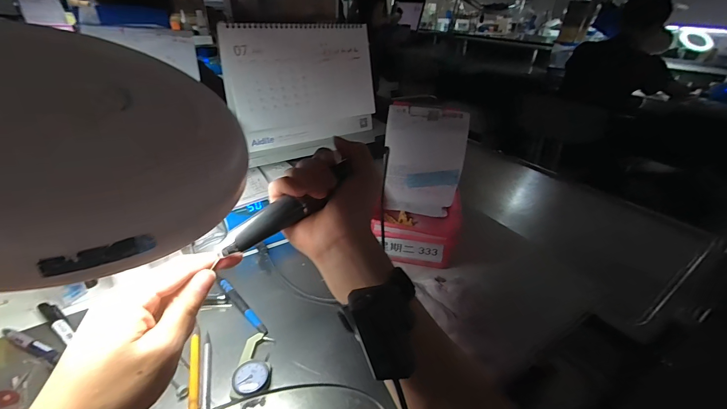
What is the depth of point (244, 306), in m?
0.44
